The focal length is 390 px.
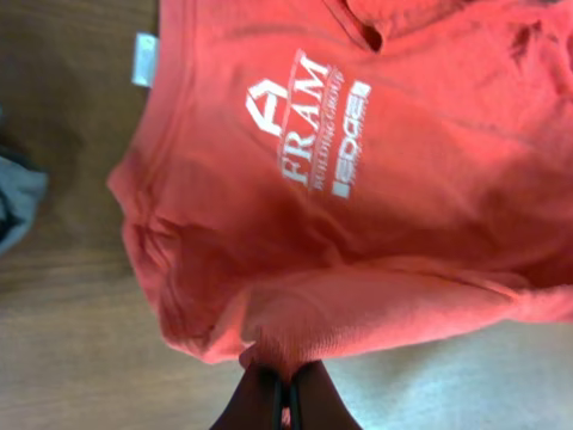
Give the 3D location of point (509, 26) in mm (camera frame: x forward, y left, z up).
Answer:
(382, -223, 188)

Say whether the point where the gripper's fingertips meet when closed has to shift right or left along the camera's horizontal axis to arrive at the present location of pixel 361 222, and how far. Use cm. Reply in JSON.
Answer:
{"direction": "right", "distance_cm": 6.2}

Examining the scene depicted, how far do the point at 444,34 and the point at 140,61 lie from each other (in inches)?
10.56

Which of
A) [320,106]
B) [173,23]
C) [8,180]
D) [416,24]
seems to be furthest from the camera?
[416,24]

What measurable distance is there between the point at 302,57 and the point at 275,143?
71 millimetres

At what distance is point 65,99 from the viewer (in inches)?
9.33

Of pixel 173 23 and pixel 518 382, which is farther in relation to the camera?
pixel 518 382

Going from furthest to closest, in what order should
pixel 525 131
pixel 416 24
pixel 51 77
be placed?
pixel 525 131
pixel 416 24
pixel 51 77

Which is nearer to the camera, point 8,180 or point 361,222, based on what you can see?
point 8,180

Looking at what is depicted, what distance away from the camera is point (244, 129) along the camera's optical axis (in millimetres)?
280

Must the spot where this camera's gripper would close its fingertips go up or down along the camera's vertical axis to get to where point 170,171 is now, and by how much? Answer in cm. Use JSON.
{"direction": "up", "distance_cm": 6.3}

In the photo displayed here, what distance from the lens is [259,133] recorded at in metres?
0.285

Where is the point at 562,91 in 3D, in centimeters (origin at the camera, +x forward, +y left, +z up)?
(41.8, -30.3, 13.5)

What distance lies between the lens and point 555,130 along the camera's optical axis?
0.418 meters

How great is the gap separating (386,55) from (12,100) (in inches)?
10.81

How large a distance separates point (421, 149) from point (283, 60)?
147mm

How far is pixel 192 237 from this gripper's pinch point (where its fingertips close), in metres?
0.181

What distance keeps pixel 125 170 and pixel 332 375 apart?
222 millimetres

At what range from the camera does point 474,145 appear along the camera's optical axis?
37.1 centimetres

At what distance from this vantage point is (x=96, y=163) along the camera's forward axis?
0.244 meters

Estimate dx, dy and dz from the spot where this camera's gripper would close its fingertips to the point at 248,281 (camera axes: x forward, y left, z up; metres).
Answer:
(0.176, 0.026, -0.012)

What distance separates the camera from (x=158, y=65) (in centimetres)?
25.6

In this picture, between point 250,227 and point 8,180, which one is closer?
point 8,180

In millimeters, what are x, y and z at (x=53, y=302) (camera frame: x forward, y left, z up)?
(236, 142, -54)

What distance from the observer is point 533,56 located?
393mm

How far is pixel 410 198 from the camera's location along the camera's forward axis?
1.117 ft

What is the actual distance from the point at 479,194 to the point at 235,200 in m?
0.244
